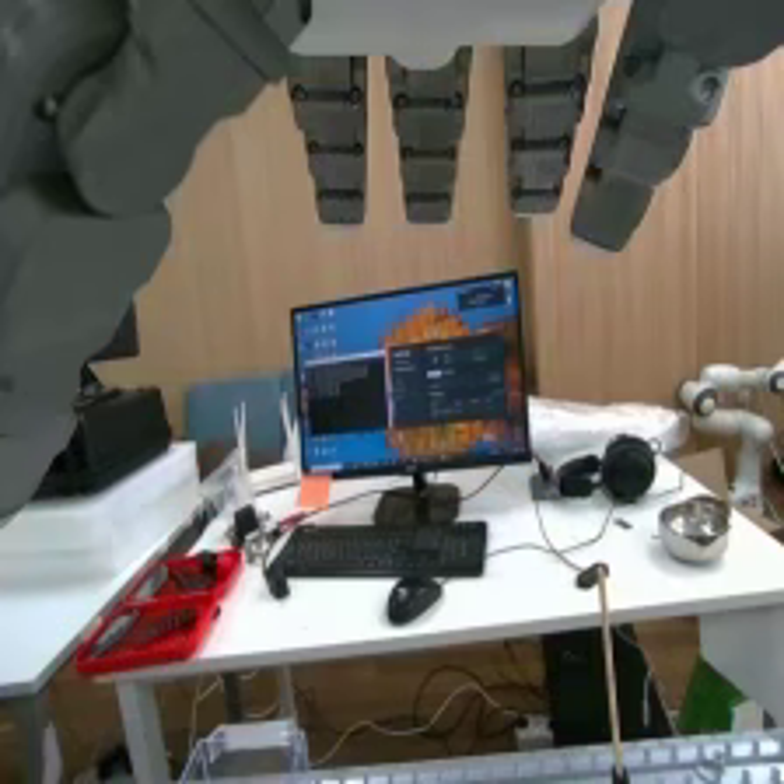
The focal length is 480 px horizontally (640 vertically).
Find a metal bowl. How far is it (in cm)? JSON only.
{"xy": [694, 530], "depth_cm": 82.5}
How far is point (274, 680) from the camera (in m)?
1.96
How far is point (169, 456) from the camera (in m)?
1.32
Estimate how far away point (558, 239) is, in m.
2.53
